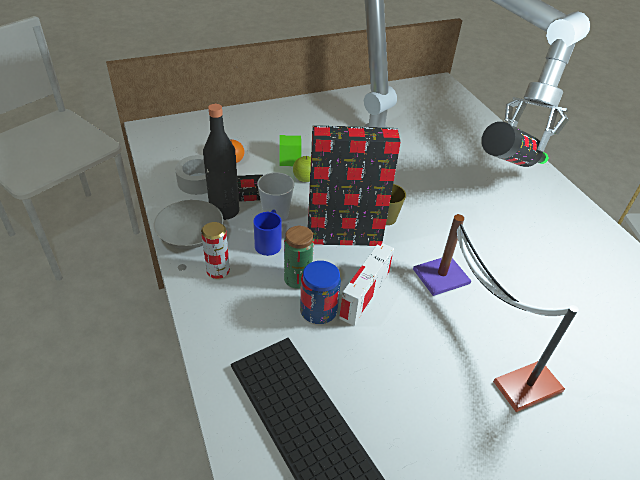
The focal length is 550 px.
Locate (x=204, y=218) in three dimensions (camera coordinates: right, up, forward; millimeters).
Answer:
(-290, 54, 1380)

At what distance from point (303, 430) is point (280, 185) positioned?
25.24 inches

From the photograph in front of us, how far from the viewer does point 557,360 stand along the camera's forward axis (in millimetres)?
1142

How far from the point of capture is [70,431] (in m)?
1.789

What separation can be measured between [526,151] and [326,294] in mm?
573

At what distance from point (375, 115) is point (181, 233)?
0.666 metres

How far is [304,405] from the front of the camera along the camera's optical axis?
3.348 feet

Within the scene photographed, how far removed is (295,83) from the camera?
1.828 m

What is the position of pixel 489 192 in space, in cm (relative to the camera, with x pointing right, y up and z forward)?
(47.1, 13.2, 153.4)

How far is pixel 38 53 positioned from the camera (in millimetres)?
2122

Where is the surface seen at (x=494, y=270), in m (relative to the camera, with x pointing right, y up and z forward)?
(0.417, -0.073, 1.319)

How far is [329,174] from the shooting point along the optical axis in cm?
120.1

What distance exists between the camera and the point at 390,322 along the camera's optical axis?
3.906 feet

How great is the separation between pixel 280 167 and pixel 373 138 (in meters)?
0.475

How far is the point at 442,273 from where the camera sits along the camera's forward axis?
1270 mm

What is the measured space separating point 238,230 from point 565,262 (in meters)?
0.807

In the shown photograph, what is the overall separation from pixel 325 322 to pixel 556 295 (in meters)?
0.544

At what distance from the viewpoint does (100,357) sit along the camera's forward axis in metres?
1.994
